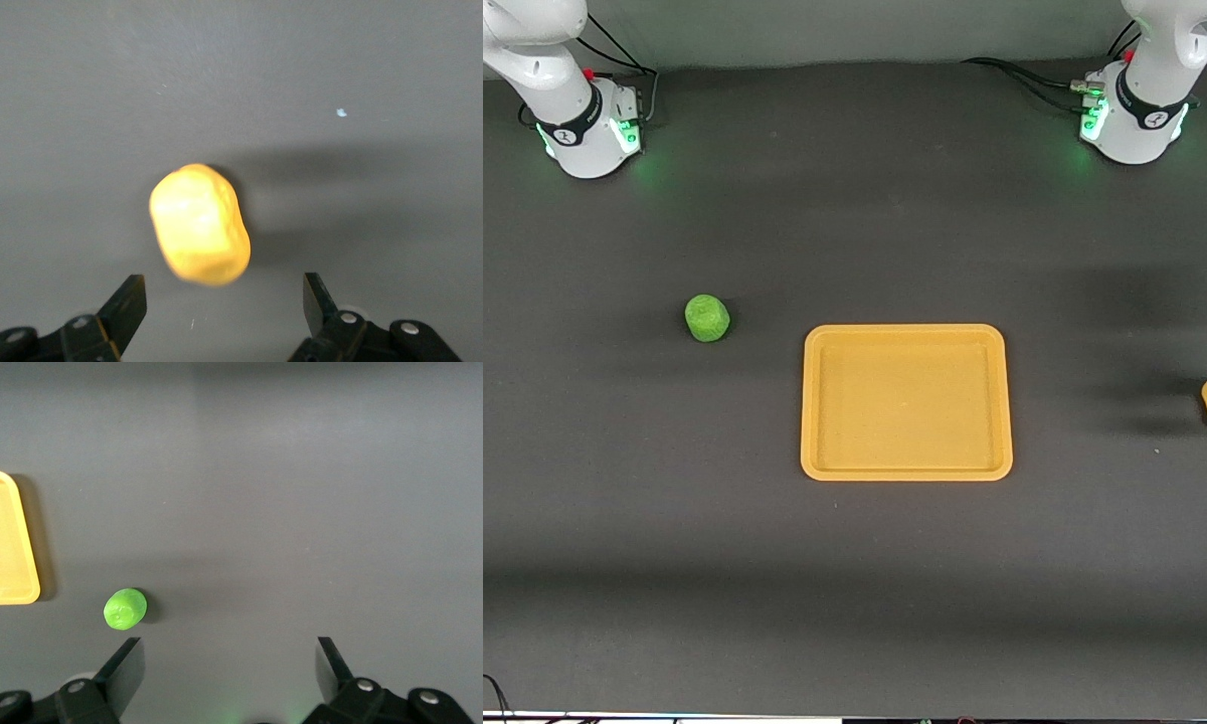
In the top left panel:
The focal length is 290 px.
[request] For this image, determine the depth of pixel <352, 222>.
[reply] 23.4 centimeters or so.
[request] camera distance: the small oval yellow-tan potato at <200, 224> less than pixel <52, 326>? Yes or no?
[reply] yes
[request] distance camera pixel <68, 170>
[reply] Estimated at 22.6 centimeters.
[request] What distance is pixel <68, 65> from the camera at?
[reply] It's 20.9 centimeters away.
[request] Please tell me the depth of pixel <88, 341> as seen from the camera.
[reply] Somewhere near 9.4 centimeters.
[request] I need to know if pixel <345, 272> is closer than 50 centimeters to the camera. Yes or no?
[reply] yes
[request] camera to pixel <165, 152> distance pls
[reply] Maybe 22.3 centimeters.
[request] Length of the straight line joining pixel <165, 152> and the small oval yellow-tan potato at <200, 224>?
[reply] Best guess: 6.8 centimeters.
